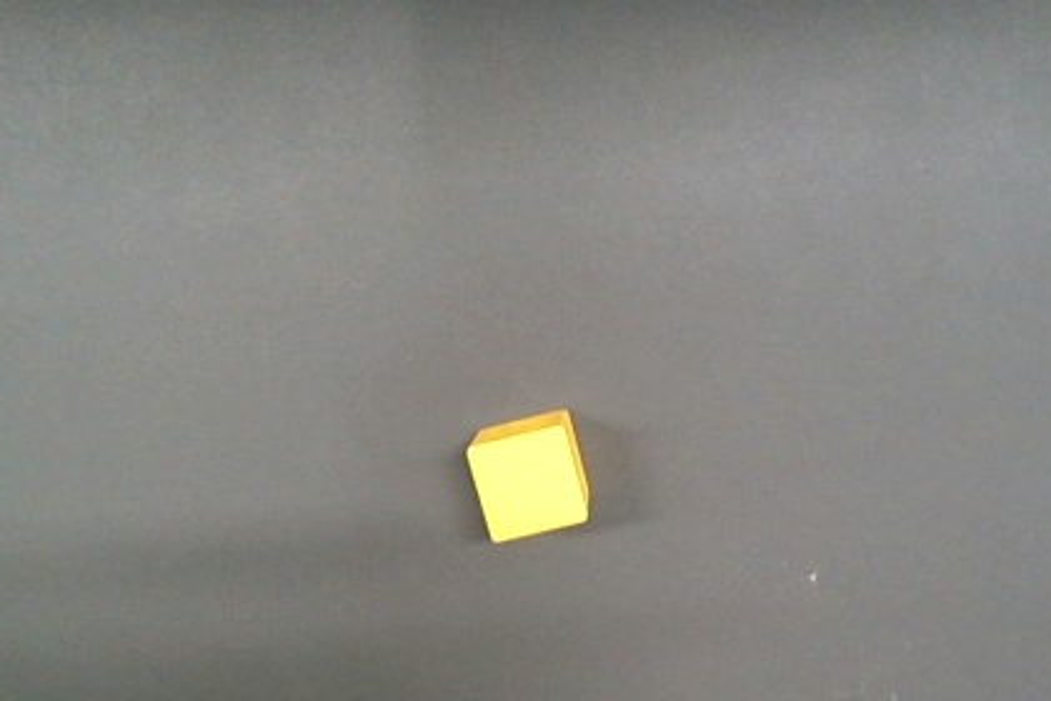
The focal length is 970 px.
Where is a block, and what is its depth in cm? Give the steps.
Position in the image: (529, 479)
Opposite edges: (516, 422), (543, 532)
Apparent size = √((543 − 516)² + (532 − 422)²) = 113 px
True size ≈ 5.6 cm
Distance from the camera = focal length × true size ÷ apparent size = 970 × 5.6 ÷ 113 = 48.1 cm
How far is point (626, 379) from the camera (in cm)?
51.3
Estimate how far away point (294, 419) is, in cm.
52.3
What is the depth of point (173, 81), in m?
0.486
